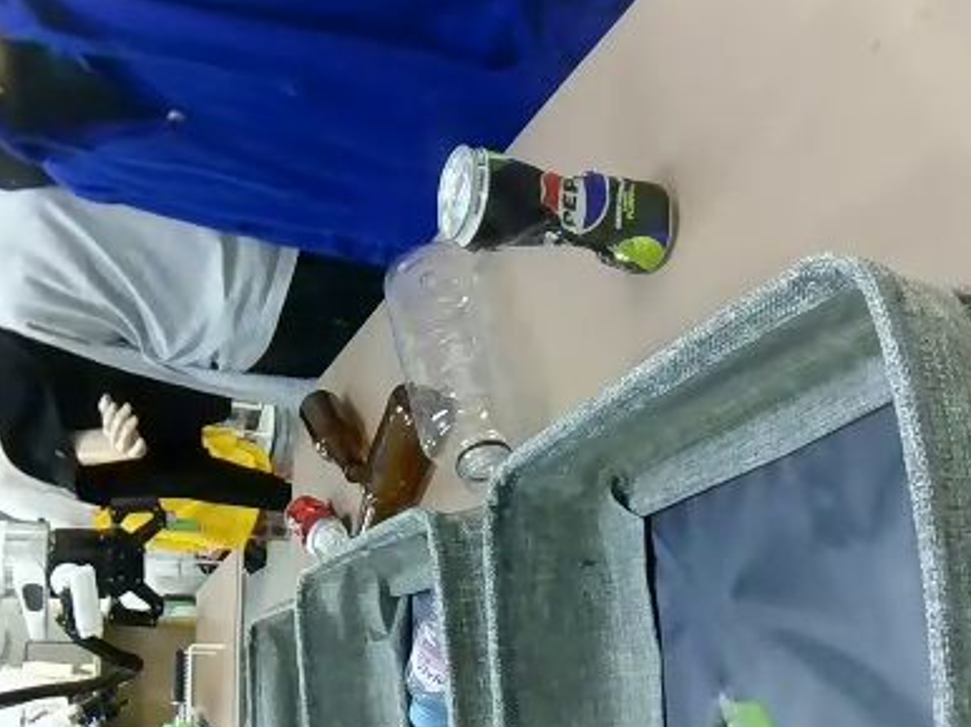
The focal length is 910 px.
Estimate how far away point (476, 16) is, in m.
0.683
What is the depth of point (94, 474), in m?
1.323
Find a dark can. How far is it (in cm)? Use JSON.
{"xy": [496, 199], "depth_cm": 46.8}
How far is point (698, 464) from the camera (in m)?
0.454
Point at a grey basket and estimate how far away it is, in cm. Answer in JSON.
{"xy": [836, 340], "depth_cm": 33.9}
